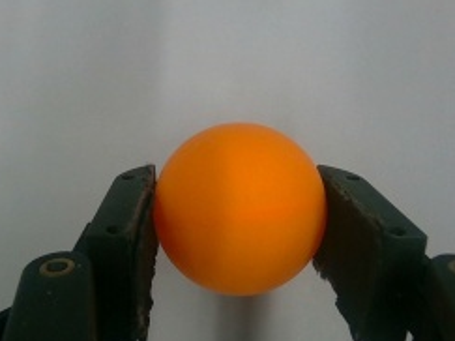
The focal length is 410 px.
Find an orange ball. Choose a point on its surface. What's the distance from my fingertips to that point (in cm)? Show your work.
Where the fingertips would meet: pixel (235, 199), depth ≈ 11.4 cm
Orange ball: pixel (240, 207), depth ≈ 7.3 cm
Forward = object depth − fingertip depth = 7.3 − 11.4 = -4.1 cm
Right of the fingertips ≈ -0.2 cm
Down from the fingertips ≈ -0.1 cm
Straight-line distance = √(forward² + right² + down²) = √((-4.1)² + (-0.2)² + (-0.1)²) = 4.1 cm
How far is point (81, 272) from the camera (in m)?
0.061
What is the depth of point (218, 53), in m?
0.147
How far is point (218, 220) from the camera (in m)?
0.073
